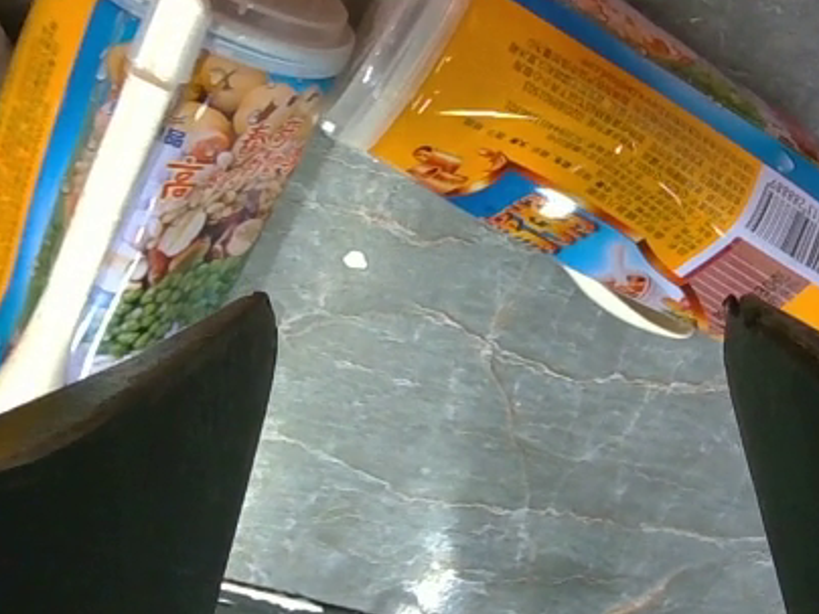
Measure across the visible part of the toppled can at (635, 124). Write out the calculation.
True size ≈ 6.0 cm
Endpoints: (550, 252), (686, 48)
Size in pixels = √((686 - 550)² + (252 - 48)²) = 245 px
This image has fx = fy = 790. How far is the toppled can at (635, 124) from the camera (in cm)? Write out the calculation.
Depth = focal length · true size / size in pixels = 790 · 6.0 / 245 = 19.3 cm
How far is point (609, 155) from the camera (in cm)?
18.0
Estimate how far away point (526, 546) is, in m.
0.319
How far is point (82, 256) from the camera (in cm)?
16.4
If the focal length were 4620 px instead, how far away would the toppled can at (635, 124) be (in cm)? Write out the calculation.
Depth = focal length · true size / size in pixels = 4620 · 6.0 / 245 = 113.1 cm
